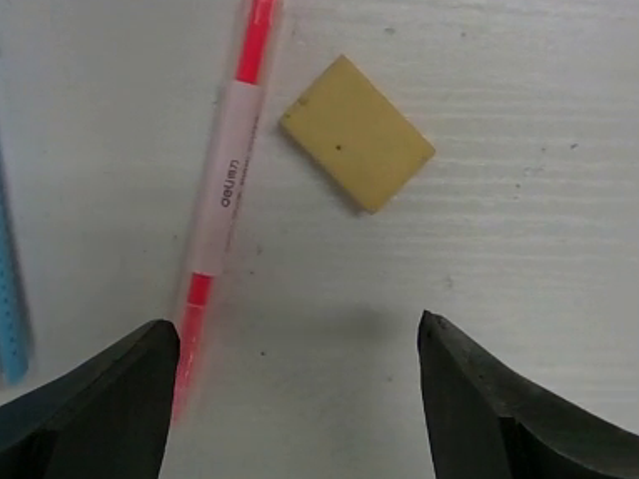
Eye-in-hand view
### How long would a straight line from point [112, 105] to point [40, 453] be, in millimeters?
Around 107 millimeters.

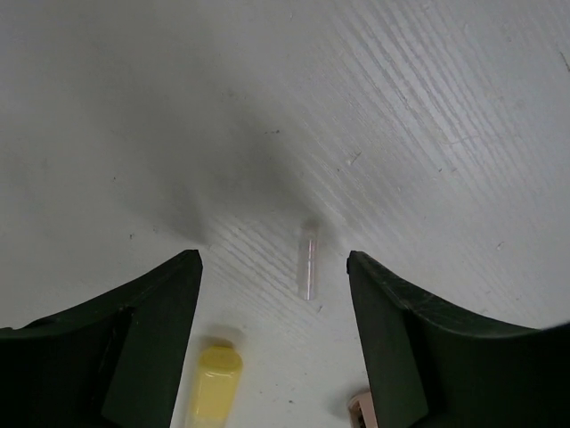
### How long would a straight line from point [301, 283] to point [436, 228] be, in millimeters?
Around 69 millimeters.

